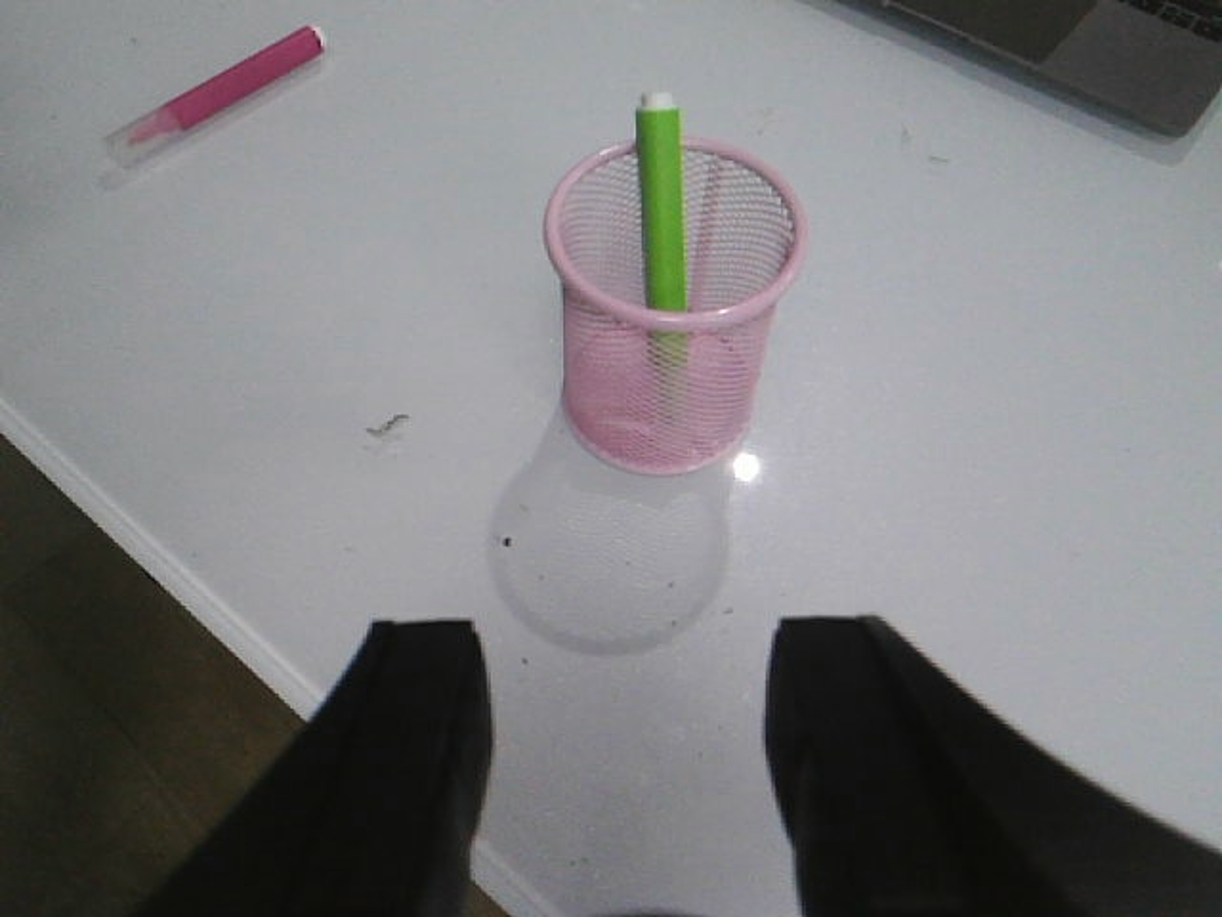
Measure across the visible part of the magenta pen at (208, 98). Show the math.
True size ≈ 12.8 cm
Opposite edges: (111, 155), (321, 33)
Apparent size = sqrt((321 - 111)^2 + (155 - 33)^2) = 243 px
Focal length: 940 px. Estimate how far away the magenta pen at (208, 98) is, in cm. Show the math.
Distance from the camera = focal length * true size / apparent size = 940 * 12.8 / 243 = 49.5 cm
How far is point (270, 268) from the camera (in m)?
0.441
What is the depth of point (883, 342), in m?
0.422
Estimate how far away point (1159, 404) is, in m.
0.406
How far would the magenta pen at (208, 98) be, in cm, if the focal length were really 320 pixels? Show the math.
Distance from the camera = focal length * true size / apparent size = 320 * 12.8 / 243 = 16.9 cm
